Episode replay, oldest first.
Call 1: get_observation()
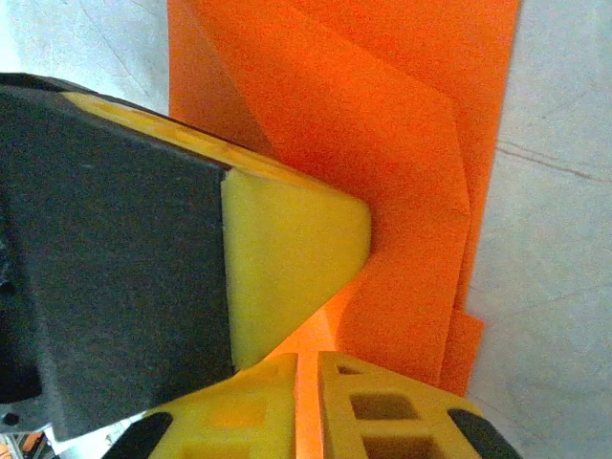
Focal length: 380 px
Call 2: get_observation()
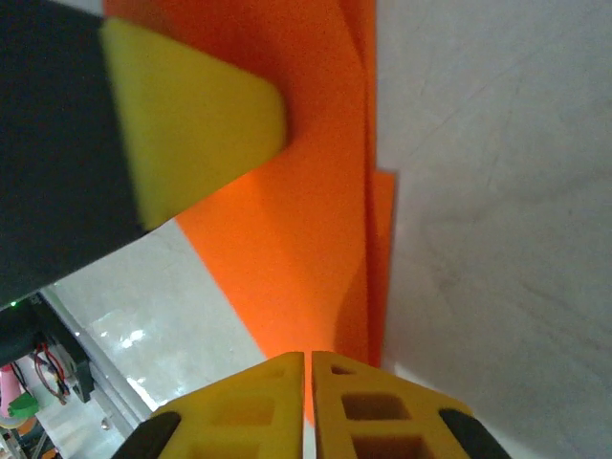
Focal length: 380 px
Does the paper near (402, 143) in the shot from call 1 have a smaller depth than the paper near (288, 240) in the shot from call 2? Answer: Yes.
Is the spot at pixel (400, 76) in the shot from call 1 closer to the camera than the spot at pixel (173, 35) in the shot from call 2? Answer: Yes.
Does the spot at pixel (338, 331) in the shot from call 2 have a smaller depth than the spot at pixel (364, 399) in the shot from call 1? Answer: No.
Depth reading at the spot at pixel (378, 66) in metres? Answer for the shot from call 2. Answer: About 0.072 m.
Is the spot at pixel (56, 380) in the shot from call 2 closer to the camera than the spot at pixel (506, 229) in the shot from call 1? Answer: No.
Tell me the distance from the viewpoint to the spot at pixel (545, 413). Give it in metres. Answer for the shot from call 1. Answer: About 0.072 m.
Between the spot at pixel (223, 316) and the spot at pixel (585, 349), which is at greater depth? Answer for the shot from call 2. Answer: The spot at pixel (223, 316).
